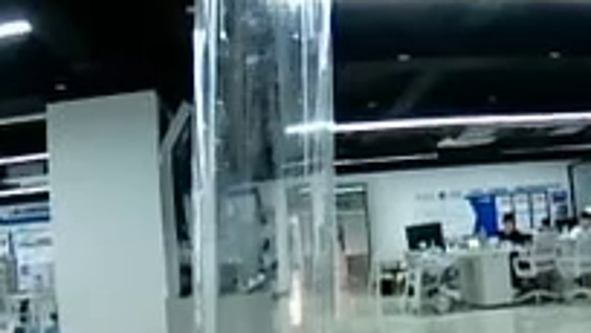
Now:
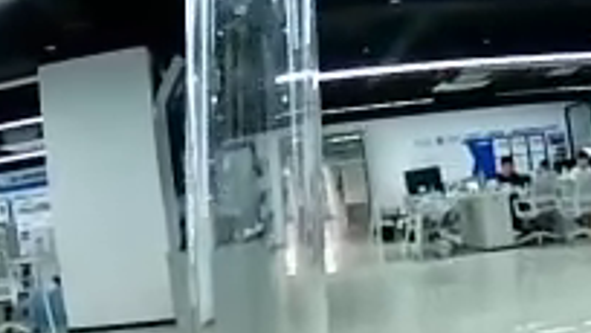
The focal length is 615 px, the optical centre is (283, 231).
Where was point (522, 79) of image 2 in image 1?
[527, 137]
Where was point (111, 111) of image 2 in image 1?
[117, 153]
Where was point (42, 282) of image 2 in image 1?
[39, 318]
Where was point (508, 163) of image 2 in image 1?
[510, 220]
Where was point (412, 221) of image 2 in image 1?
[412, 276]
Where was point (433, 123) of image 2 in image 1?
[436, 178]
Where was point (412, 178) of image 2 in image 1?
[413, 232]
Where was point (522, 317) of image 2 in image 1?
out of view
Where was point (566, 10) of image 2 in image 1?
[572, 69]
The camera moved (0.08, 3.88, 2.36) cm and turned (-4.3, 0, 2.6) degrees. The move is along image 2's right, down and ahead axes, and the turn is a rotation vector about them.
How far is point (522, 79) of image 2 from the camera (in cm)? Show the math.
In image 1: (527, 137)
Lens distortion: too large to triangulate
Estimated depth ~ 524.3 cm
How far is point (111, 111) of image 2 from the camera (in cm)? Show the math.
In image 1: (117, 153)
Lens distortion: too large to triangulate
Estimated depth ~ 479.4 cm
